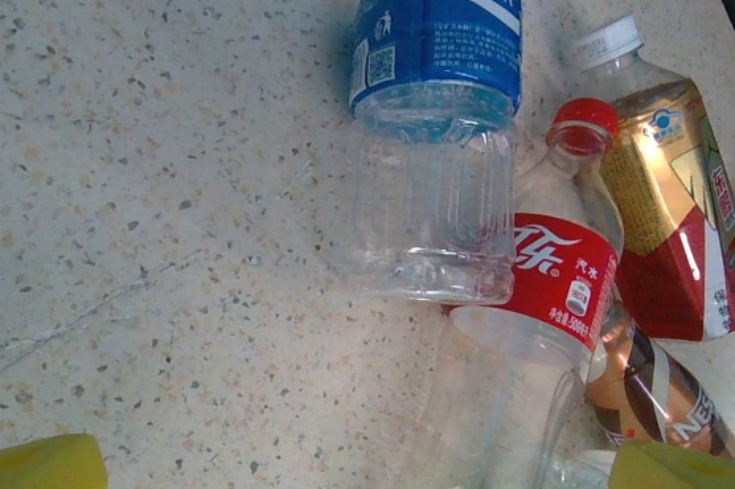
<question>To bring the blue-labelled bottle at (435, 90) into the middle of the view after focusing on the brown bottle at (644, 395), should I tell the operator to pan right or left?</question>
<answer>left</answer>
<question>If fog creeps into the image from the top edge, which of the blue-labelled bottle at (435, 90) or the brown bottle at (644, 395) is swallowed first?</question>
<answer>the blue-labelled bottle</answer>
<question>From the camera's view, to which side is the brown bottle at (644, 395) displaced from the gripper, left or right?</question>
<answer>right</answer>
